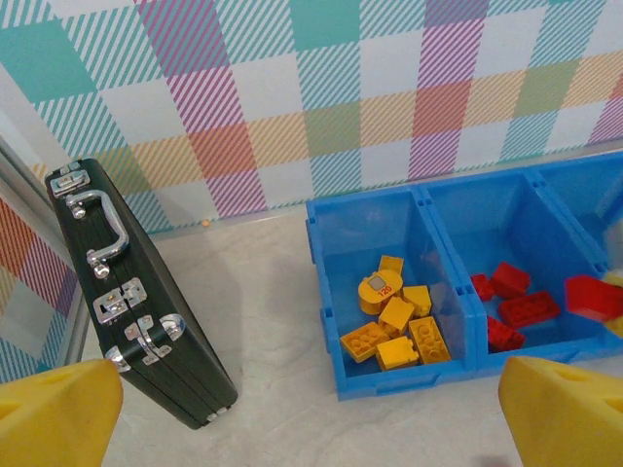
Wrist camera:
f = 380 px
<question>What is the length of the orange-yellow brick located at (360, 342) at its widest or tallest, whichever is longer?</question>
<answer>51mm.</answer>
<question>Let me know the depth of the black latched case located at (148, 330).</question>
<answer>299mm.</answer>
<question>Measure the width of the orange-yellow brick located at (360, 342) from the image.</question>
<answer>36mm.</answer>
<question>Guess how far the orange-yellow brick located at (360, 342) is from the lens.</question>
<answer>471mm.</answer>
